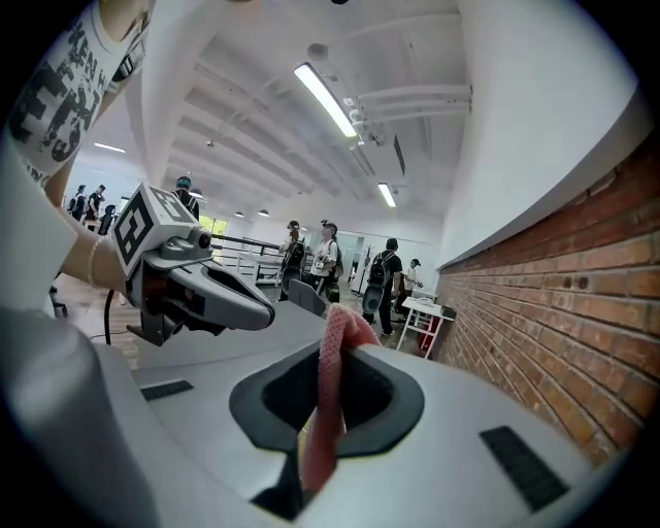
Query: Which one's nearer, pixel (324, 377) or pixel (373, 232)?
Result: pixel (324, 377)
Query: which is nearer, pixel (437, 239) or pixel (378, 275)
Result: pixel (378, 275)
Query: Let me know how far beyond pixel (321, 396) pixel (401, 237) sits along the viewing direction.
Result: 4.89 m
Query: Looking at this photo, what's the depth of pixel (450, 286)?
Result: 2.24 m
